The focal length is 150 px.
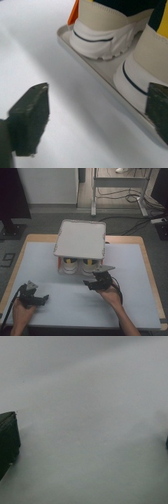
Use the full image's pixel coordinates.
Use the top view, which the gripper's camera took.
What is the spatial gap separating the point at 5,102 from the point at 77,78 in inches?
3.78

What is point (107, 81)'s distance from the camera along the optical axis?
0.19 metres

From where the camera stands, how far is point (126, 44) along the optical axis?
21.4cm

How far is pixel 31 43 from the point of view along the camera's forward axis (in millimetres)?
262

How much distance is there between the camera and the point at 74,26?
21.5cm

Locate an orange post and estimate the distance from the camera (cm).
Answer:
(73,13), 25.0 cm

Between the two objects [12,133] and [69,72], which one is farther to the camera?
[69,72]

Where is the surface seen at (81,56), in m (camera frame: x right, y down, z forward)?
(-0.003, -0.041, 0.225)

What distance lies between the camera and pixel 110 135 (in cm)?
15.6

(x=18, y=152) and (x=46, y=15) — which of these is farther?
(x=46, y=15)

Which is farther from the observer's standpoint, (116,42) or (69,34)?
(69,34)

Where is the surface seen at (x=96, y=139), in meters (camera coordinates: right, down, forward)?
(0.013, 0.057, 0.155)

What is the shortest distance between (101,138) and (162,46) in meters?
0.10

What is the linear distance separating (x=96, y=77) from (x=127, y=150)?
0.304ft

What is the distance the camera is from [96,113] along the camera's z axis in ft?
0.57

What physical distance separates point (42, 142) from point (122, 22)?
0.555ft

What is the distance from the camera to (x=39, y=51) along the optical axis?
0.810ft

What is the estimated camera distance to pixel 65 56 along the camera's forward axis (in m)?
0.23
